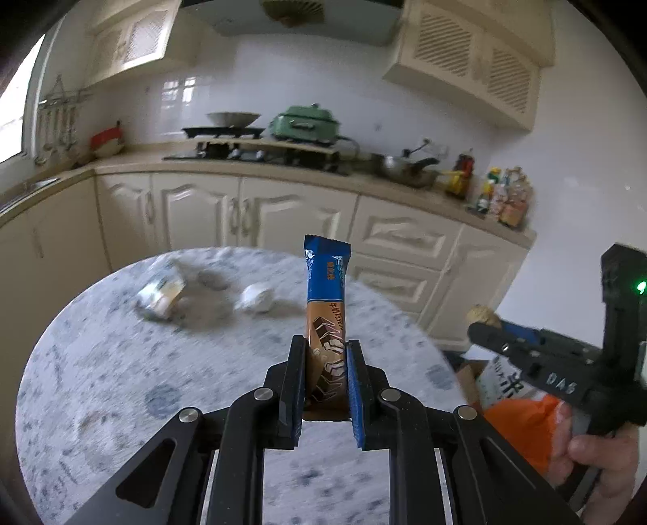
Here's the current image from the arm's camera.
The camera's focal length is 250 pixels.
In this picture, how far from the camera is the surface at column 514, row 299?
92.1 cm.

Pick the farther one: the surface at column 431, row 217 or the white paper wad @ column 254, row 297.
The surface at column 431, row 217.

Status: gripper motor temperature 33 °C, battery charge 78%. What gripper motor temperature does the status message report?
33 °C

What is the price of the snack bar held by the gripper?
The price of the snack bar cannot be determined from the photo.

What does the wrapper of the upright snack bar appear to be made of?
Thin plastic film

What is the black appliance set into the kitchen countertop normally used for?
It is normally used for cooking food in pots and pans.

